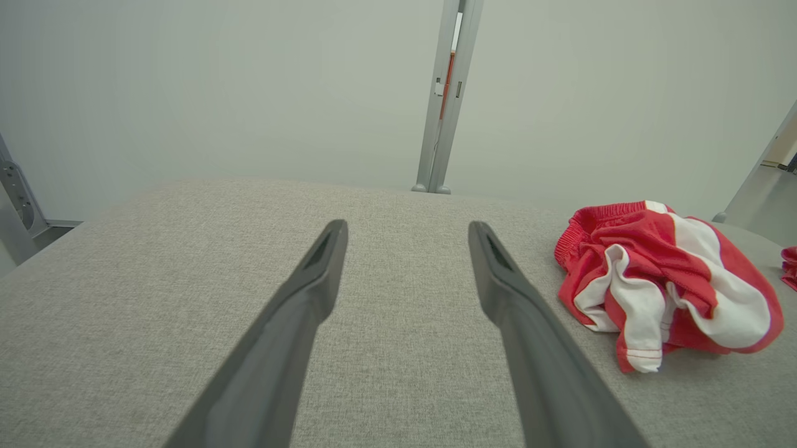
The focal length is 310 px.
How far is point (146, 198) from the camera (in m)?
0.376
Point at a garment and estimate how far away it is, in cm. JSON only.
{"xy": [662, 285], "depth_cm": 22.6}
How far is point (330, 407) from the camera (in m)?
0.183
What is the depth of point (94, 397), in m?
0.168
